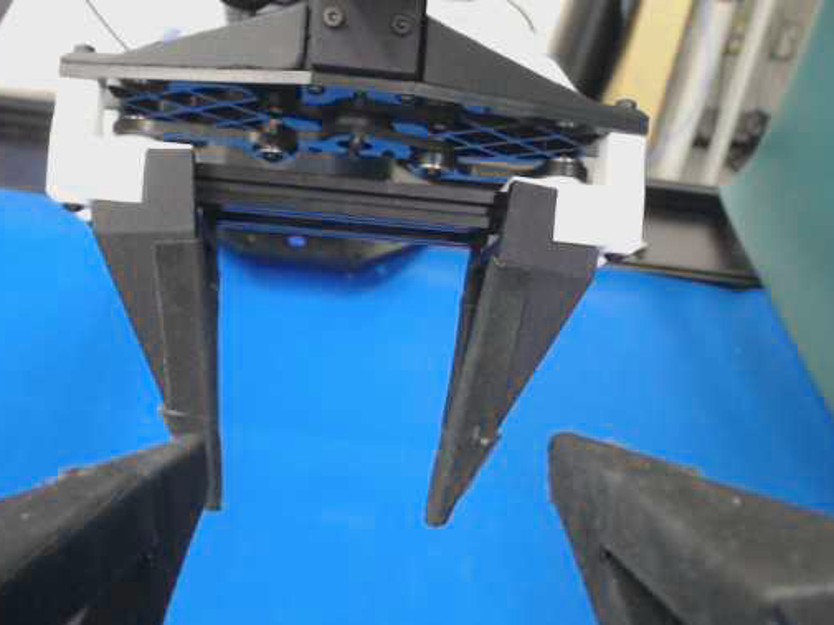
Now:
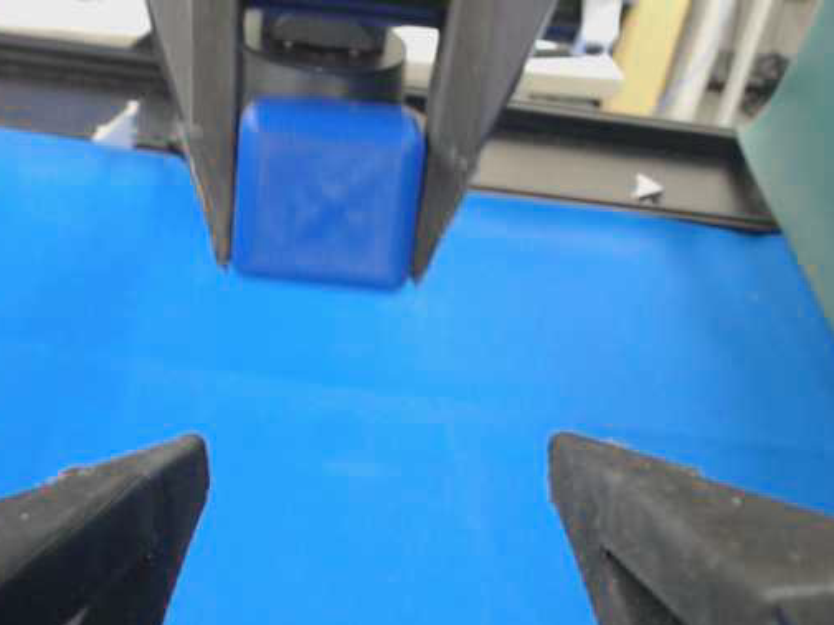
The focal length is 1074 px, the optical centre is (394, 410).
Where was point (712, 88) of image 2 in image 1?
[698, 145]
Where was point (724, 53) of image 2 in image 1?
[709, 110]
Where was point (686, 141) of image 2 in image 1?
[672, 198]
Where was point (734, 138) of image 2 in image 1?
[716, 195]
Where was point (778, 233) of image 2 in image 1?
[760, 288]
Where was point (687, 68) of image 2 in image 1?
[674, 125]
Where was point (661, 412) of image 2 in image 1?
hidden
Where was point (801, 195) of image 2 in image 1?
[783, 251]
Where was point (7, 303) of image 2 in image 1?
[7, 359]
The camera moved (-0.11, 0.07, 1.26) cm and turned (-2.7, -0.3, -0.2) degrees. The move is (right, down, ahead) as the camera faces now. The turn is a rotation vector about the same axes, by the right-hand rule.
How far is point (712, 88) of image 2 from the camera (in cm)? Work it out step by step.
Same point in image 1: (698, 145)
Lens distortion: small
Corrected for the turn = (698, 145) rotated by (2.7, 0.3, 0.2) degrees = (709, 91)
Parallax in x = 709 - 712 = -3 px, too small to triangulate
Depth by eye: about 258.1 cm
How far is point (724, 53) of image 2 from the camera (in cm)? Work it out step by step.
Same point in image 1: (709, 110)
Lens distortion: small
Corrected for the turn = (709, 110) rotated by (2.7, 0.3, 0.2) degrees = (721, 55)
Parallax in x = 721 - 724 = -3 px, too small to triangulate
Depth by eye: about 254.0 cm
